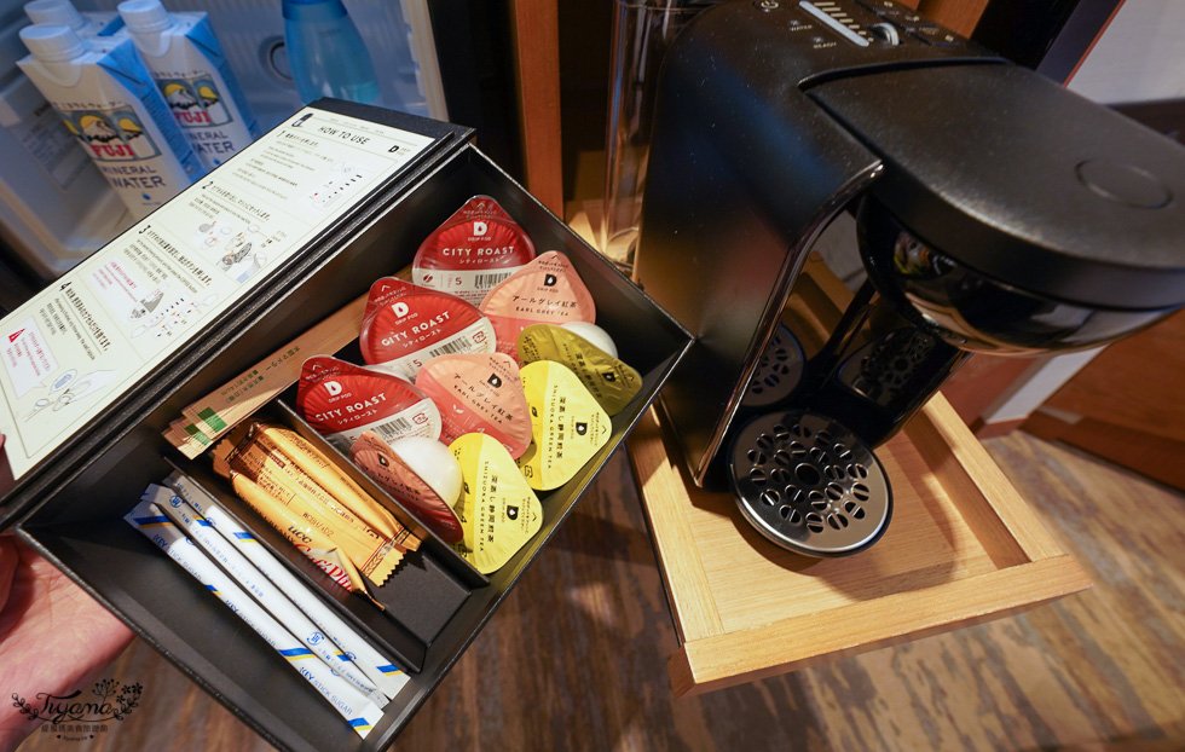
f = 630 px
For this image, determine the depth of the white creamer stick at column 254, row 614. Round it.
28 cm
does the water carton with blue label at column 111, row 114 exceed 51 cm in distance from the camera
No
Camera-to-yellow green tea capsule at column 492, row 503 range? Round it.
29 cm
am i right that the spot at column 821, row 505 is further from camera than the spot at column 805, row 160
Yes
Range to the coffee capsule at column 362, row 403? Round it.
30 cm
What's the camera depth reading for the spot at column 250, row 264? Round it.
28 cm
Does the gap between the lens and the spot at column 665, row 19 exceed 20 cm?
Yes
